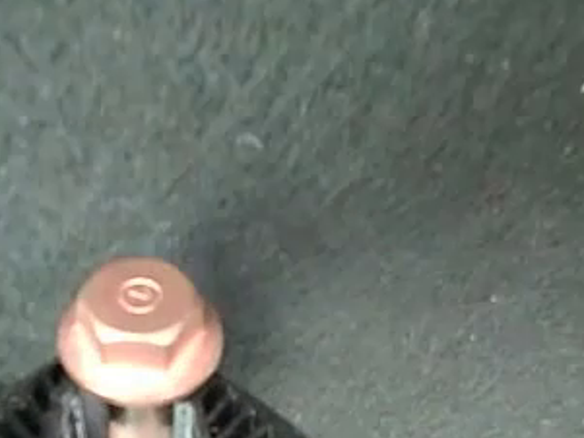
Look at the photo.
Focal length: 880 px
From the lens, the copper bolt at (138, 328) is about eleven centimetres away.
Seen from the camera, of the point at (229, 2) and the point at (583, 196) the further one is the point at (583, 196).
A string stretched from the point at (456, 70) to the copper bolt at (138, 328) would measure five centimetres.
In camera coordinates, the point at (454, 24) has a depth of twelve centimetres.
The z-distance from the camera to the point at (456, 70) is twelve centimetres.
